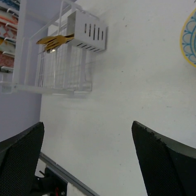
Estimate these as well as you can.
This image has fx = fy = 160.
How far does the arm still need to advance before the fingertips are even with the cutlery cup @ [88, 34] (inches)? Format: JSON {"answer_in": 13.6}
